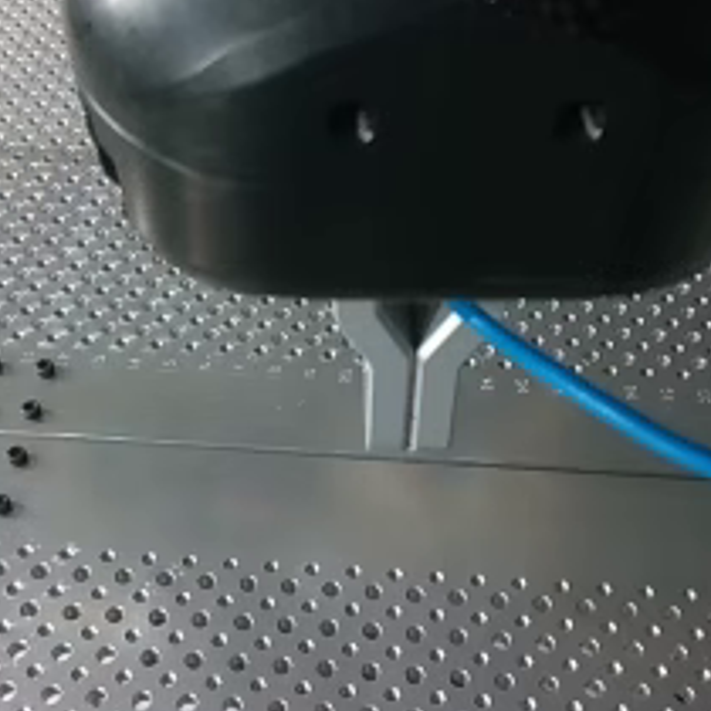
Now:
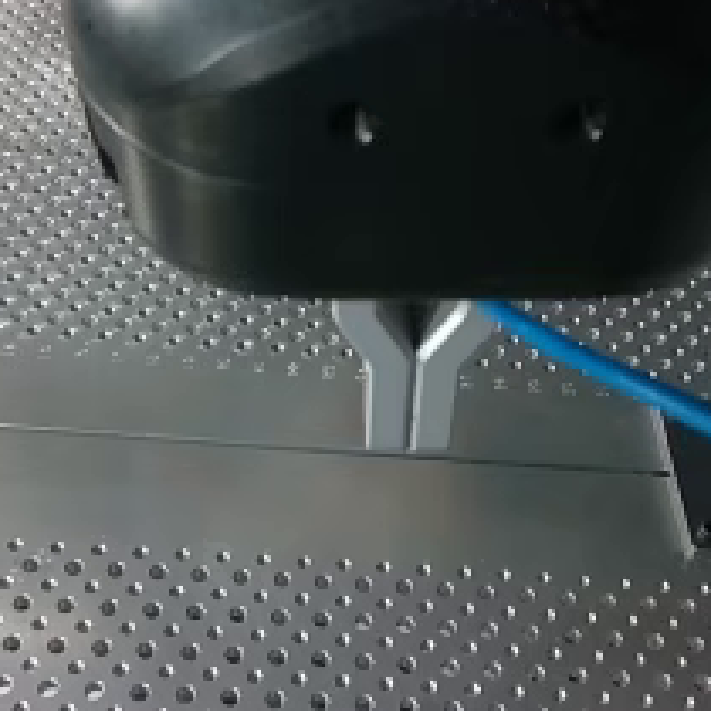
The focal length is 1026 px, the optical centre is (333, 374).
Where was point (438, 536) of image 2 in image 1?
[574, 551]
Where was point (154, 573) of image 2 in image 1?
[285, 588]
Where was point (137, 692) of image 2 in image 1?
[274, 708]
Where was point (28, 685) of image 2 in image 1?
[167, 700]
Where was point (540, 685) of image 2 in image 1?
[688, 707]
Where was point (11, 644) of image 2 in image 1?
[149, 659]
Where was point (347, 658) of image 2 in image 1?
[486, 676]
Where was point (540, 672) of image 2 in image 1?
[688, 693]
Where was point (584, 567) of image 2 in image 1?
out of view
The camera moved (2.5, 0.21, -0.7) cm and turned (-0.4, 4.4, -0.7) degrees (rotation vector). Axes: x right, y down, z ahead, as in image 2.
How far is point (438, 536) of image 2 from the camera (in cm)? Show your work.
In image 1: (574, 551)
Lens distortion: small
With the camera's turn undone = (574, 551) rotated by (0.4, -4.4, 0.7) degrees = (490, 543)
Parallax in x = 490 − 438 = 52 px
Pixels from centre = 490 − 333 = 157 px
Depth = (focal length × move right − pixels from centre × move ahead) ÷ parallax = (1026 × 2.5 − 157 × (-0.7)) ÷ 52 = (2565 − (-109.9)) ÷ 52 = 2674.9 ÷ 52 = 51.4 cm
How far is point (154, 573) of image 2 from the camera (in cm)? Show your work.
In image 1: (285, 588)
Lens distortion: small
With the camera's turn undone = (285, 588) rotated by (0.4, -4.4, 0.7) degrees = (203, 581)
Parallax in x = 203 − 154 = 49 px
Pixels from centre = 203 − 333 = -130 px
Depth = (focal length × move right − pixels from centre × move ahead) ÷ parallax = (1026 × 2.5 − (-130) × (-0.7)) ÷ 49 = (2565 − 91) ÷ 49 = 2474 ÷ 49 = 50.5 cm
